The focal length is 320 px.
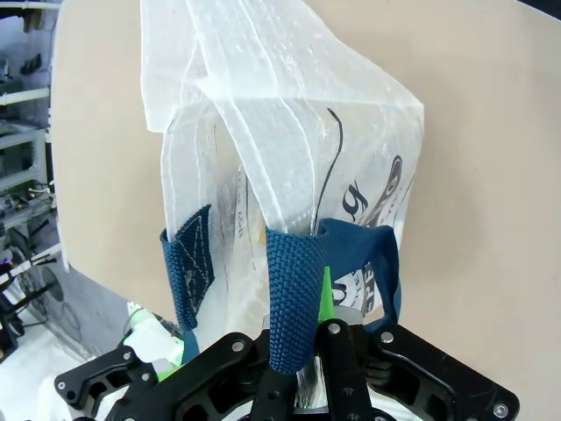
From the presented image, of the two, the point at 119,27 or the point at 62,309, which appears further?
the point at 62,309

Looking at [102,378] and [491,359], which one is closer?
[102,378]

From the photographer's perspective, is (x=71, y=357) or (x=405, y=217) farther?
(x=71, y=357)

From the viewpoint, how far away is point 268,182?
0.085m

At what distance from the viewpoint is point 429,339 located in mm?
389

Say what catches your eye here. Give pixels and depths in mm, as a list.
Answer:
- navy strap (294, 290): 83 mm

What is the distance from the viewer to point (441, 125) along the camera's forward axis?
0.300 metres

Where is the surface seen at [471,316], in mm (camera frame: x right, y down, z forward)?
(255, 132, 357)

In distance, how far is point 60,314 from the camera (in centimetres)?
238.0

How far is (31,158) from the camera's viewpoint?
1.624m

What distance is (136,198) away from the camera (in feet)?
1.555

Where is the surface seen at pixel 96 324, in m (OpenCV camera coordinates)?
(-1.471, 0.848, 2.125)

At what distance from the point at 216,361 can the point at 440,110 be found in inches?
12.68

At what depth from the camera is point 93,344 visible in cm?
229.8

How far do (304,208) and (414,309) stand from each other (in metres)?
0.361

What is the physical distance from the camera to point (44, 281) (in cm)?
228.2

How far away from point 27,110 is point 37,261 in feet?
3.585

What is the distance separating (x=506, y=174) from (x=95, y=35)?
0.624 metres
